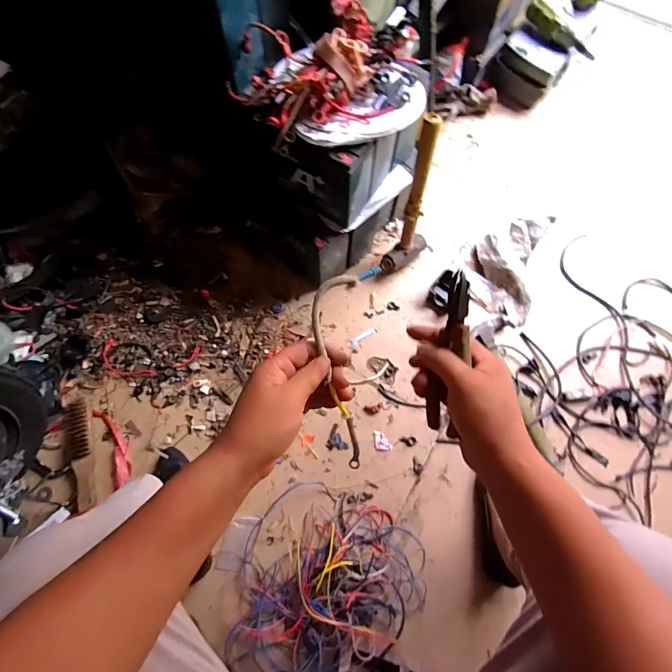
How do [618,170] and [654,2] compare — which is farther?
[654,2]

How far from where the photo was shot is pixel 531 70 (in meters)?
1.048

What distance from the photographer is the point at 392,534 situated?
2.441ft

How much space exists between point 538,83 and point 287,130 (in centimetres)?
84.4

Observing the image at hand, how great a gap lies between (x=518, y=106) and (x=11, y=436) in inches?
56.46

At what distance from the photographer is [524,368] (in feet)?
2.820

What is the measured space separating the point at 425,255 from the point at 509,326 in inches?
10.14

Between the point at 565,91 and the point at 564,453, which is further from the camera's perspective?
the point at 565,91

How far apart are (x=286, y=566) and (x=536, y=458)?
586 millimetres

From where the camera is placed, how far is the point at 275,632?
687 millimetres

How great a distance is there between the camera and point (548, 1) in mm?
1052

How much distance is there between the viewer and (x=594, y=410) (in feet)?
2.726

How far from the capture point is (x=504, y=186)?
40.56 inches

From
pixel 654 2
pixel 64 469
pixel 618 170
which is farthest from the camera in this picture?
pixel 654 2

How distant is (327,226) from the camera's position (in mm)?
770

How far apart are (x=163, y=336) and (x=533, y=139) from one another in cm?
110.4

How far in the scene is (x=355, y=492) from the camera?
2.522 ft

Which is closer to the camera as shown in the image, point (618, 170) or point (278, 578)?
point (278, 578)

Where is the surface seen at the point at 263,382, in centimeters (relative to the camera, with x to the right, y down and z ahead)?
(-6.0, 3.9, 32.2)

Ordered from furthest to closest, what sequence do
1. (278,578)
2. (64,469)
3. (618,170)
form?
(618,170)
(64,469)
(278,578)

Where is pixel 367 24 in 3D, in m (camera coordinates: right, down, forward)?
(0.047, -0.467, 0.582)

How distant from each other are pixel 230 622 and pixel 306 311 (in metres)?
0.615

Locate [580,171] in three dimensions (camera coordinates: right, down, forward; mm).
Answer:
(667, -451, 1061)
